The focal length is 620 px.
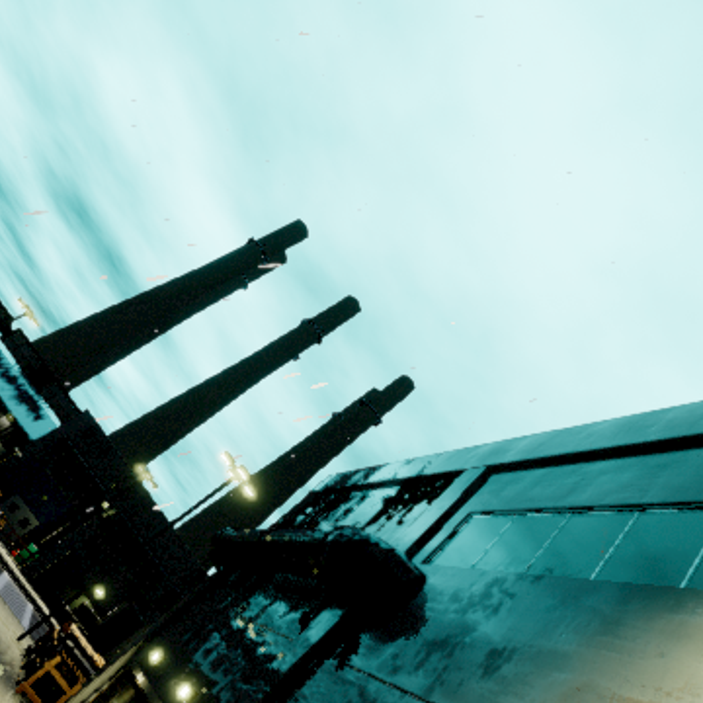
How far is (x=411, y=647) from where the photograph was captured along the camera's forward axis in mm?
9700

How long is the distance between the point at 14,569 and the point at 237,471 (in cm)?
2426

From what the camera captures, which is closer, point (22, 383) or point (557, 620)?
point (557, 620)

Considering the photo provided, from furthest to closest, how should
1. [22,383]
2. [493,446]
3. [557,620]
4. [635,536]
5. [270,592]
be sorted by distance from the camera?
[22,383], [270,592], [493,446], [635,536], [557,620]

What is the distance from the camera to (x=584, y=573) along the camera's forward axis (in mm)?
8451

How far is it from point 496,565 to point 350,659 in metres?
2.82

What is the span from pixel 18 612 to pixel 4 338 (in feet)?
130

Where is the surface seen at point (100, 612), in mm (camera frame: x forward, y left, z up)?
(49552, 17225, -18448)

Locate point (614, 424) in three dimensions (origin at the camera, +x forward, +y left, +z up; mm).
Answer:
(11136, -4970, -1358)

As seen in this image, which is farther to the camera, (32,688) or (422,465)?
(32,688)

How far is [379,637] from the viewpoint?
35.0ft

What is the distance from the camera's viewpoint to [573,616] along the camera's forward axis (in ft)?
25.0

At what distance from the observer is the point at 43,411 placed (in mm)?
64797

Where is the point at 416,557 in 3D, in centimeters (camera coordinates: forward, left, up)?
(1261, -143, -405)

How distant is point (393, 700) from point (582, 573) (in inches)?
122

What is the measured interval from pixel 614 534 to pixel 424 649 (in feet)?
10.6

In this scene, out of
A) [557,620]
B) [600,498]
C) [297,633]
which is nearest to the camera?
[557,620]

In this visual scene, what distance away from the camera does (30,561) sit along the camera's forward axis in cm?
5188

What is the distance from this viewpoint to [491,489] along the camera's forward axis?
13.2 m

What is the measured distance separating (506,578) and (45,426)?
61097 mm

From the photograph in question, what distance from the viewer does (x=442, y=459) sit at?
1658 cm

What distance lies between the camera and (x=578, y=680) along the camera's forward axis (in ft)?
21.7

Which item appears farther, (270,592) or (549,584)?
(270,592)
